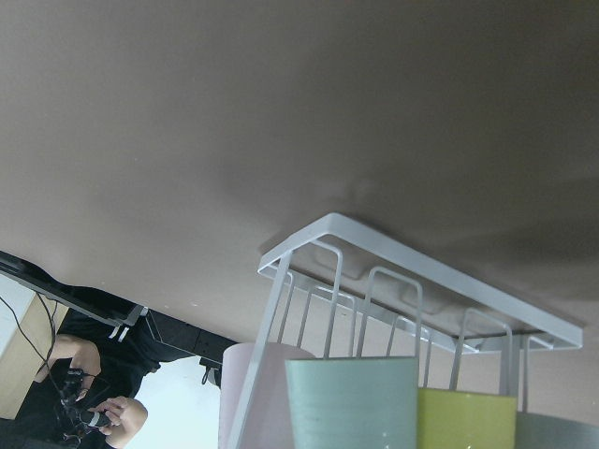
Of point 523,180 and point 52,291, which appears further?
point 52,291

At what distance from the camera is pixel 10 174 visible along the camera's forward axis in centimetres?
35.9

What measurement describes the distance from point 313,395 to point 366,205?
0.107 m

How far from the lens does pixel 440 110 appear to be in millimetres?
171

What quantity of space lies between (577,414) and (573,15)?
26.50 inches

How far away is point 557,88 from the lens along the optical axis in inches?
5.81

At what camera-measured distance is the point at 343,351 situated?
0.651 m

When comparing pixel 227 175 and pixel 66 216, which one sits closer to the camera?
pixel 227 175

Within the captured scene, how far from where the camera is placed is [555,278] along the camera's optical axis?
26.9 centimetres

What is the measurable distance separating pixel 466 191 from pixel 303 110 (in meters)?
0.089

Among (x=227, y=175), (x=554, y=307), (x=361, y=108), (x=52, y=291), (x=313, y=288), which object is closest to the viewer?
(x=361, y=108)

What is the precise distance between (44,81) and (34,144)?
0.287ft

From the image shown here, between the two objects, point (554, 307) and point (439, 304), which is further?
point (439, 304)

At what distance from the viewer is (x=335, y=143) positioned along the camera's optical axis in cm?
20.8

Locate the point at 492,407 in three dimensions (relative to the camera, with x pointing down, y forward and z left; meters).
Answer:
(0.100, 0.241, -0.107)

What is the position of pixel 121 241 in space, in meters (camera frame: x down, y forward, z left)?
(0.015, 0.449, 0.184)

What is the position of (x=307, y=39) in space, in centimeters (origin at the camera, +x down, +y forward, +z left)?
(-6.8, 15.7, -0.3)

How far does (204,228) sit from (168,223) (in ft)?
0.113

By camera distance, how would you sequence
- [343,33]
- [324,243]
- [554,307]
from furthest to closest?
[554,307] > [324,243] > [343,33]

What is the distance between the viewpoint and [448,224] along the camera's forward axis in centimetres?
24.7

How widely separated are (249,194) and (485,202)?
0.139 m

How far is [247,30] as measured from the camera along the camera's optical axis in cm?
16.0

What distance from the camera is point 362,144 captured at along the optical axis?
20.3 cm
